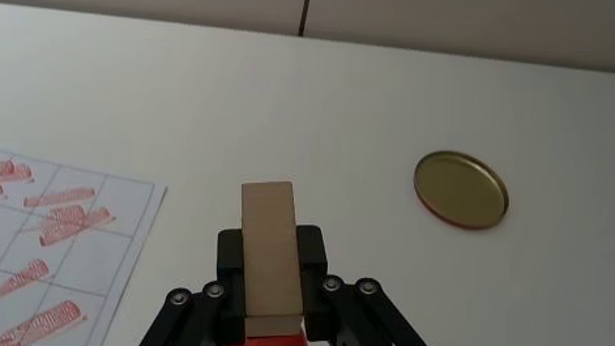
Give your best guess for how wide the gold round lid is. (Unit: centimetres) 6.6
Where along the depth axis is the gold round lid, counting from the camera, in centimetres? 36.7
